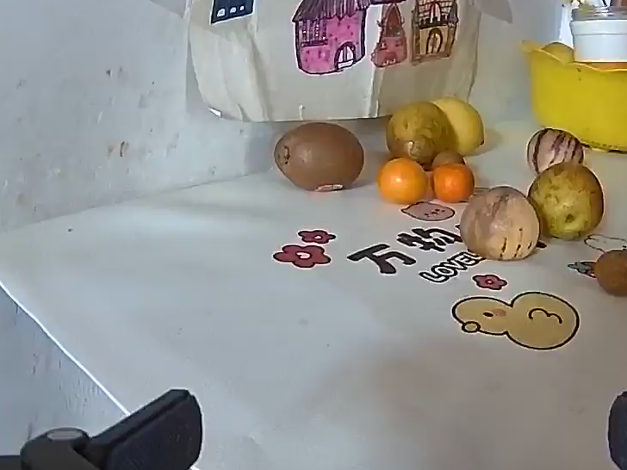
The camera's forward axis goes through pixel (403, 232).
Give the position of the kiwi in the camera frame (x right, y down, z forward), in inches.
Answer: [-2.3, -2.3, 17.2]
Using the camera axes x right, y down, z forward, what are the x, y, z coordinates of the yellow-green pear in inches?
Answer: [4.1, -1.0, 15.8]
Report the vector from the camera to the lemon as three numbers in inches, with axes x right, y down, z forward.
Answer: [2.0, -4.2, 22.6]
